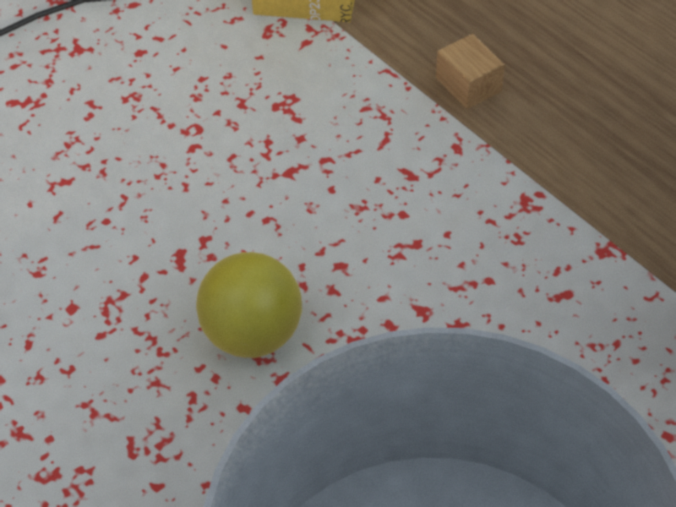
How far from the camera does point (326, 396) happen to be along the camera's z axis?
59.2cm

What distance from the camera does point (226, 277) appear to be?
67.2cm

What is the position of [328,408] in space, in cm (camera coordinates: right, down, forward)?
(-0.5, 7.2, 60.0)

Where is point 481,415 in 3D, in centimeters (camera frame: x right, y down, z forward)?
(6.9, 7.8, 62.5)

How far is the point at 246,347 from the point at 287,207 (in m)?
0.123

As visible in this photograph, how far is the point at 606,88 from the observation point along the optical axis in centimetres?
82.2

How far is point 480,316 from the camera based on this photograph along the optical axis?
2.362 ft

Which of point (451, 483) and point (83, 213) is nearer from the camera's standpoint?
point (451, 483)

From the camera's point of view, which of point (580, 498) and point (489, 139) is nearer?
point (580, 498)

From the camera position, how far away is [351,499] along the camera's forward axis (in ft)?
2.132

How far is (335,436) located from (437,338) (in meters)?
0.080

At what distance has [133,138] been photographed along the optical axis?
2.647ft

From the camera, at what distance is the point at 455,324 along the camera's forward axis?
71.7 centimetres

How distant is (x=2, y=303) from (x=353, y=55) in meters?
0.280

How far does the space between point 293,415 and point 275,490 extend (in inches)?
1.96

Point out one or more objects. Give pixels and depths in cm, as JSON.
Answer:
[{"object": "block", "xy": [470, 71], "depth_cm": 79.8}]

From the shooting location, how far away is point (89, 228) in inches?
30.08

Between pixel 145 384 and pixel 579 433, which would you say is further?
pixel 145 384
